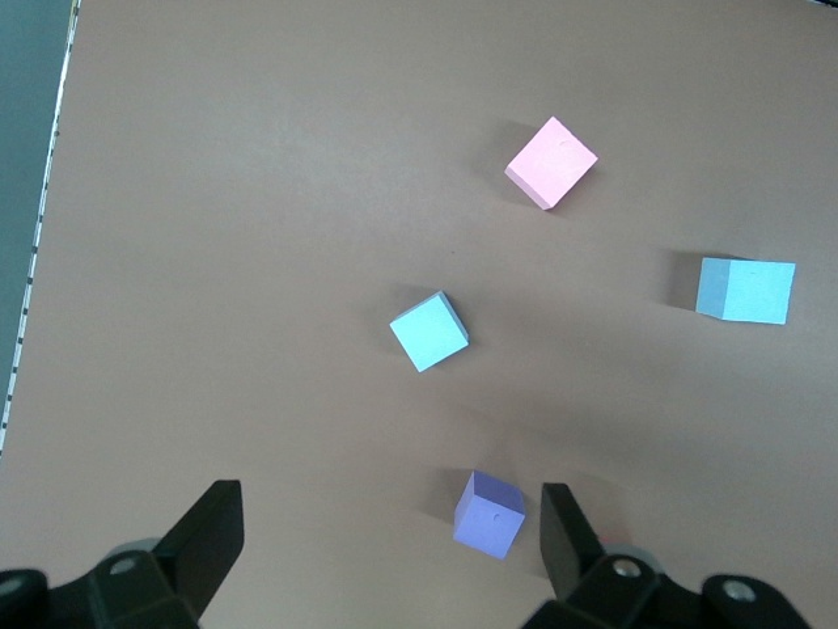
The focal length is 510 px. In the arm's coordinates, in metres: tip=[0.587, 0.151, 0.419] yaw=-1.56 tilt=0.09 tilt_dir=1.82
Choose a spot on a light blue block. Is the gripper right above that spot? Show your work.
Light blue block: pixel (428, 330)
Spot straight below the gripper: (443, 341)
Error right in the image ≈ -0.015 m
Error up in the image ≈ 0.011 m
Image right, in the arm's axes = (cos(yaw), sin(yaw)) = (cos(-1.56), sin(-1.56)) = (0.011, -1.000)
Image up, in the arm's axes = (-sin(yaw), cos(yaw)) = (1.000, 0.011)
Move = error right · image right + error up · image up = -0.015 · (0.011, -1.000) + 0.011 · (1.000, 0.011) = (0.011, 0.015) m
New position = tip + move = (0.587, 0.151) + (0.011, 0.015) = (0.598, 0.166) m
Distance to move = √(0.011² + 0.015²) = 0.019 m
Lined up (within 0.02 m)? 0.019 < 0.02, so yes
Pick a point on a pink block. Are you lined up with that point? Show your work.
Pink block: pixel (547, 167)
Spot straight below the gripper: (443, 341)
Error right in the image ≈ 0.105 m
Error up in the image ≈ 0.171 m
Image right, in the arm's axes = (cos(yaw), sin(yaw)) = (cos(-1.56), sin(-1.56)) = (0.011, -1.000)
Image up, in the arm's axes = (-sin(yaw), cos(yaw)) = (1.000, 0.011)
Move = error right · image right + error up · image up = 0.105 · (0.011, -1.000) + 0.171 · (1.000, 0.011) = (0.172, -0.103) m
New position = tip + move = (0.587, 0.151) + (0.172, -0.103) = (0.759, 0.048) m
Distance to move = √(0.172² + (-0.103)²) = 0.200 m
Lined up (within 0.02 m)? 0.200 ≥ 0.02, so no
